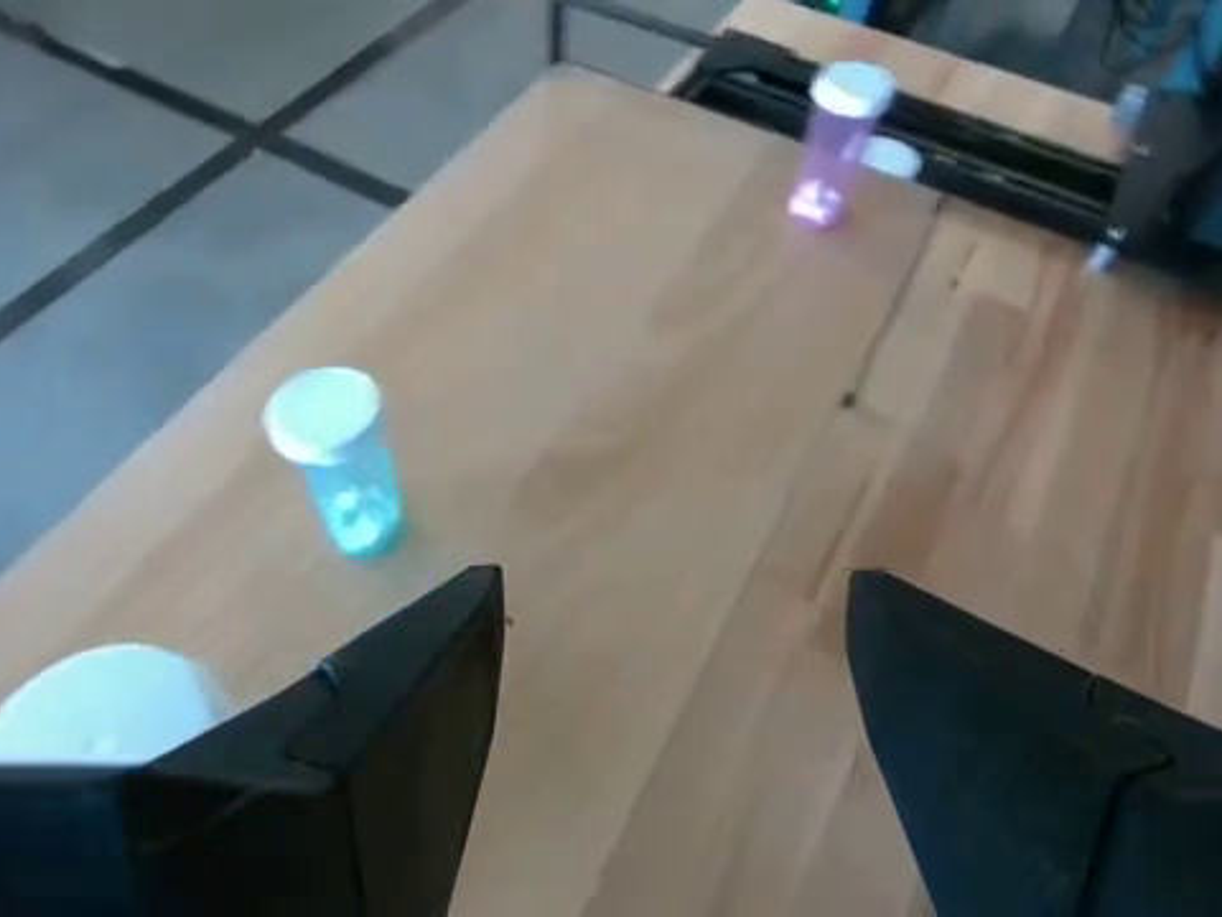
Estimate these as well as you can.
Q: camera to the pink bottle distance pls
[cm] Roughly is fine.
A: approximately 31cm
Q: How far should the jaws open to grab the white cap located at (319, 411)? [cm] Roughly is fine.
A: approximately 3cm
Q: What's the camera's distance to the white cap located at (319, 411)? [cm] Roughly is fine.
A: approximately 21cm
